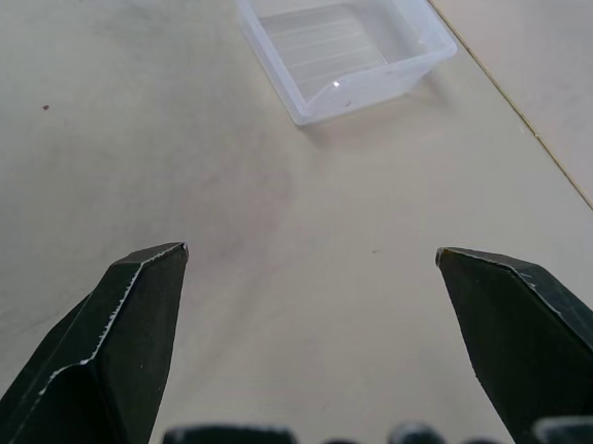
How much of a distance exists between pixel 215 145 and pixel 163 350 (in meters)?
0.163

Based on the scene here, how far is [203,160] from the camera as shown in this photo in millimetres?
223

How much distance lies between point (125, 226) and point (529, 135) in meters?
0.294

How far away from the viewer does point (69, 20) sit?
23.3 cm

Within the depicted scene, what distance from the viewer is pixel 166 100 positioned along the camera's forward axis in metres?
0.231

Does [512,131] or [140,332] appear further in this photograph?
[512,131]

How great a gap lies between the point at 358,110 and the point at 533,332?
218 millimetres

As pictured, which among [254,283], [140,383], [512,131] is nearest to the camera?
[140,383]

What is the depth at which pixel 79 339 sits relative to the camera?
0.194 ft

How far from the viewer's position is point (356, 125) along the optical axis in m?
0.260

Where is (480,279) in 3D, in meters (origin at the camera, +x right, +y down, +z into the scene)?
(0.038, 0.012, 0.085)

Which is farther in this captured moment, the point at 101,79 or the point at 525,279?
the point at 101,79

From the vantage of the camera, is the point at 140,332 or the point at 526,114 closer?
the point at 140,332

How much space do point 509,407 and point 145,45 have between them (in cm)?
25.4

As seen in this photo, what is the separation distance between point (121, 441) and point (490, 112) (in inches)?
12.65

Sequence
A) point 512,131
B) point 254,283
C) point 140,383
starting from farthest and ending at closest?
point 512,131 > point 254,283 > point 140,383

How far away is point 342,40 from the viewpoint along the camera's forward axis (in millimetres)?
285

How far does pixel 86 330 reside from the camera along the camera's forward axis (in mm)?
60

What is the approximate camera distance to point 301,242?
0.218 metres

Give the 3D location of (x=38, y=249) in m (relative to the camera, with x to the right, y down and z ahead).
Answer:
(-0.118, 0.013, 0.181)

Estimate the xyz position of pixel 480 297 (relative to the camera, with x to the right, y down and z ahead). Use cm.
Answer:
(3.8, 1.6, 8.6)

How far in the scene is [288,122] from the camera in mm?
247

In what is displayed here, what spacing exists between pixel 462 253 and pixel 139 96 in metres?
0.201
